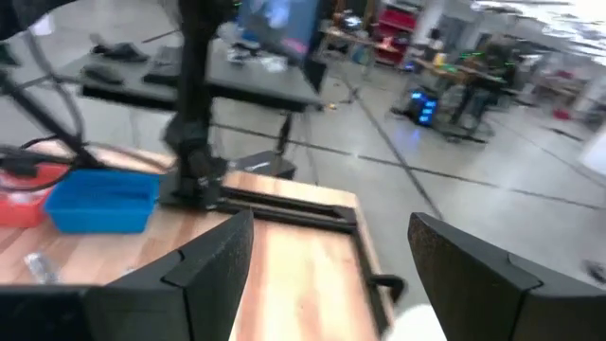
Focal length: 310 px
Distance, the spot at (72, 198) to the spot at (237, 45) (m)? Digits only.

0.91

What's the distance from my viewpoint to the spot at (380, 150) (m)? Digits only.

3.50

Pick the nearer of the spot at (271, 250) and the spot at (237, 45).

spot at (271, 250)

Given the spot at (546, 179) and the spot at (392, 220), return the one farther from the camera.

spot at (546, 179)

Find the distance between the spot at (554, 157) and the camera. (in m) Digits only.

5.07

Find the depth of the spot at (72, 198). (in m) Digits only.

0.56

